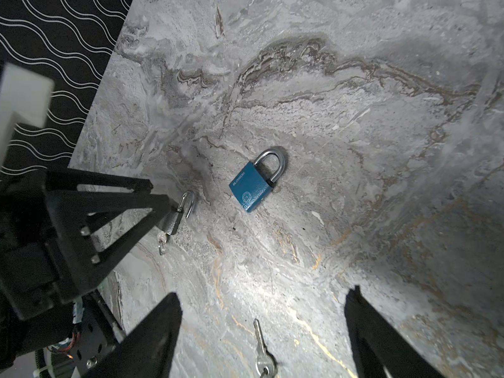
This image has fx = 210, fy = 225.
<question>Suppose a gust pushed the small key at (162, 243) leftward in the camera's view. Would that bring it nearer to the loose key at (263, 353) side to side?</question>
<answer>no</answer>
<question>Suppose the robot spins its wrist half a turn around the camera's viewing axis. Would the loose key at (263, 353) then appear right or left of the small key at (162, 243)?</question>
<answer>left</answer>
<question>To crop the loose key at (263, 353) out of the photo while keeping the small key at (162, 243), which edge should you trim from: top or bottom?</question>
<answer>bottom</answer>
